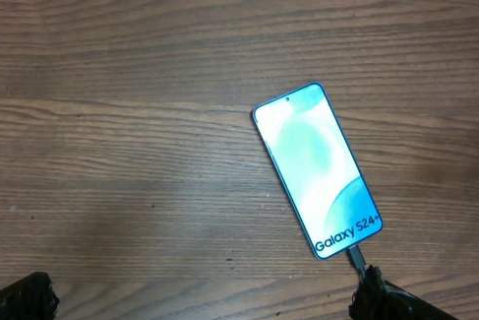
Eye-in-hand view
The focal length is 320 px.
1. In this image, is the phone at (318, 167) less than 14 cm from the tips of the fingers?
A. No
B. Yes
A
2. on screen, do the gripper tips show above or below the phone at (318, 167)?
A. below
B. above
A
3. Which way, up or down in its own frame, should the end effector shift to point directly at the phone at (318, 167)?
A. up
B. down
B
